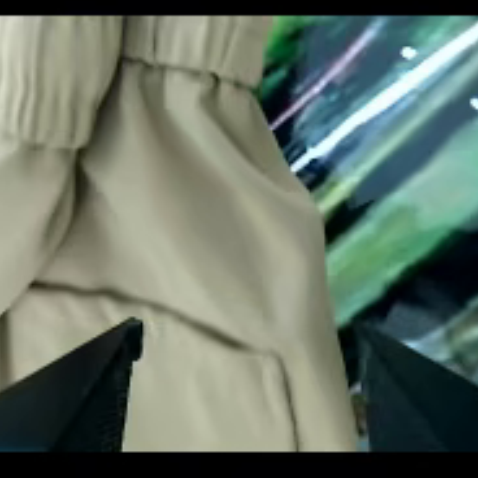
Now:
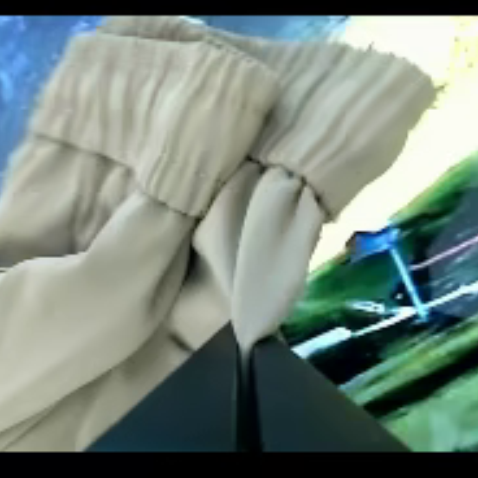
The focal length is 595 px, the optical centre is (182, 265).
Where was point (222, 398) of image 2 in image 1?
on the gripper
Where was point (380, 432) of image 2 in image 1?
on the gripper
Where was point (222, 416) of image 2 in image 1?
on the gripper
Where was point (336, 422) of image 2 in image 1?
on the gripper
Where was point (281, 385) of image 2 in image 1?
on the gripper
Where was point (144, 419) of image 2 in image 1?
on the gripper
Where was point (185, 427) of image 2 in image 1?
on the gripper
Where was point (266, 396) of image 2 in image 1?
on the gripper
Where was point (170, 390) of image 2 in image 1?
on the gripper
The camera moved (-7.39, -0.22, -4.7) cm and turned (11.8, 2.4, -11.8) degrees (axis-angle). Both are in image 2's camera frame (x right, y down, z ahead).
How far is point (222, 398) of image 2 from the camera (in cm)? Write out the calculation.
Match in image 1: it moves with the camera, so can't triangulate
Depth by eye ≈ 11.6 cm
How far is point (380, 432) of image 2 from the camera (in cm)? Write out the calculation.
Match in image 1: it moves with the camera, so can't triangulate
Depth by eye ≈ 10.4 cm
